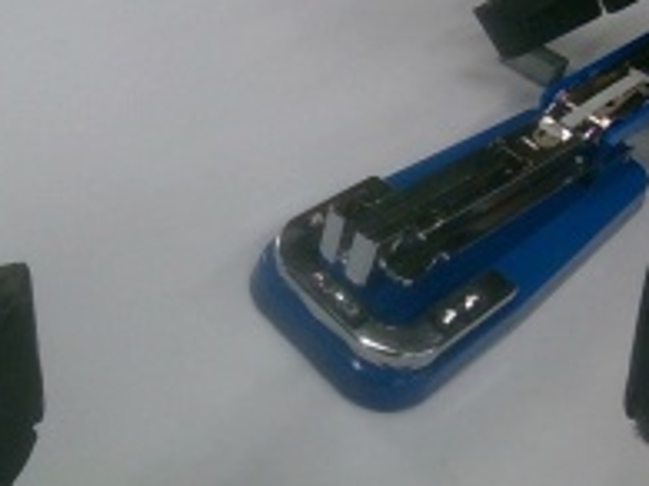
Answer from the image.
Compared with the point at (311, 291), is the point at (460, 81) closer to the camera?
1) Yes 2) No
2)
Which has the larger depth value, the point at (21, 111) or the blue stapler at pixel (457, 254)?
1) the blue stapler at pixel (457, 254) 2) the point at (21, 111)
2)
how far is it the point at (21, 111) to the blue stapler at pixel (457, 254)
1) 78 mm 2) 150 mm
2)
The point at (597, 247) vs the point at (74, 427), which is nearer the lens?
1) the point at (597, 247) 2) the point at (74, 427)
2)
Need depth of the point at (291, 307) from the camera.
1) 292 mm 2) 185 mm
2)
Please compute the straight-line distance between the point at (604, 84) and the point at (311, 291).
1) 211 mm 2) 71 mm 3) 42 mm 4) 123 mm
4)
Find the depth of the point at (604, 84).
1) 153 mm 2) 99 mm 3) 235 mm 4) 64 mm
3)
